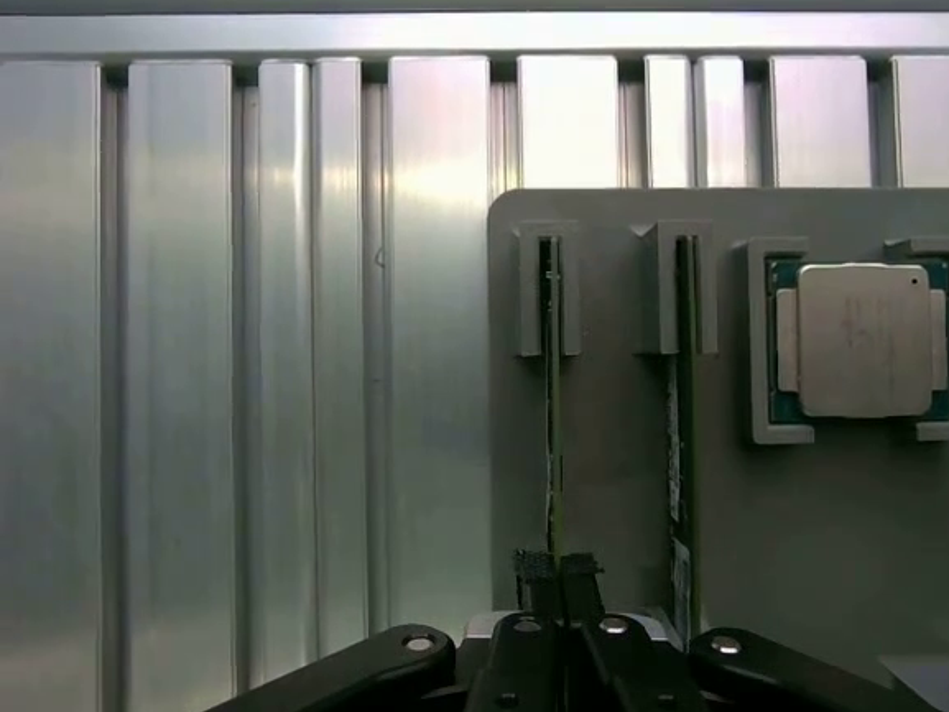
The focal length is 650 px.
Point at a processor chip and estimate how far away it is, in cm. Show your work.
Location: (864, 342)
Edge pixels: (859, 264), (861, 417)
Size in the image = sqrt((861 - 859)^2 + (417 - 264)^2) = 153 px
Actual size: about 4.2 cm
Distance from the camera = focal length * actual size / size in the image = 650 * 4.2 / 153 = 17.8 cm
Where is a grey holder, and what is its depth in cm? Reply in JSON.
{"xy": [609, 474], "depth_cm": 18.7}
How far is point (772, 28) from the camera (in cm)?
20.4
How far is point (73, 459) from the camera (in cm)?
19.2
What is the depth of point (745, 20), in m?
0.204
